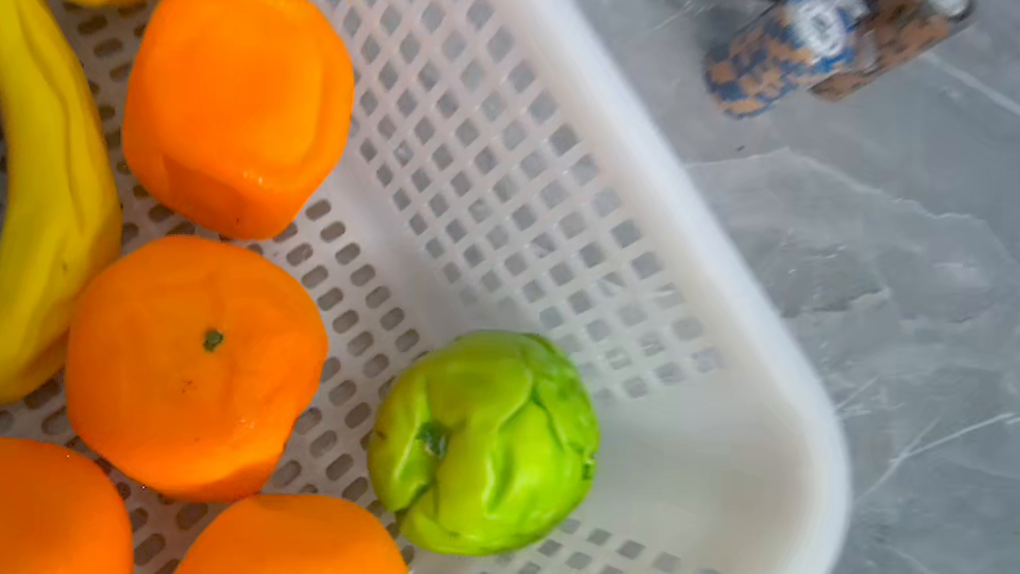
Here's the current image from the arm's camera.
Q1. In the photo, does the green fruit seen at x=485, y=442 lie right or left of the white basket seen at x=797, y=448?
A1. left

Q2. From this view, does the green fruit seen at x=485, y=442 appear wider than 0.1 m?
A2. no

